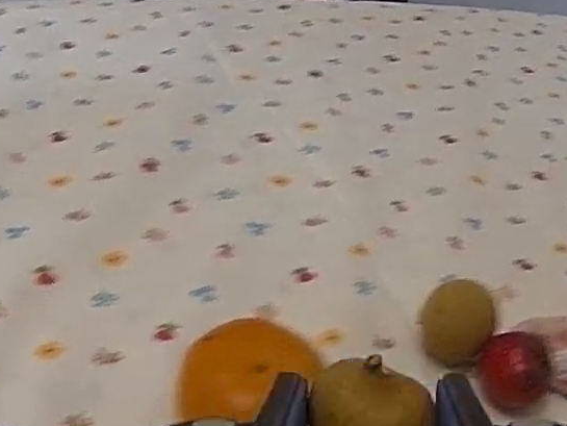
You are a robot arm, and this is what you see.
Q1. Seen through the front of a slide of this image, which side holds the green-brown fruit located at (458,314), right or left?
1. left 2. right
A1. 2

Q2. If the photo were rotated a quarter turn clockwise, would the small red fruit located at (516,370) end up nearer the top or bottom?
1. top 2. bottom
A2. 2

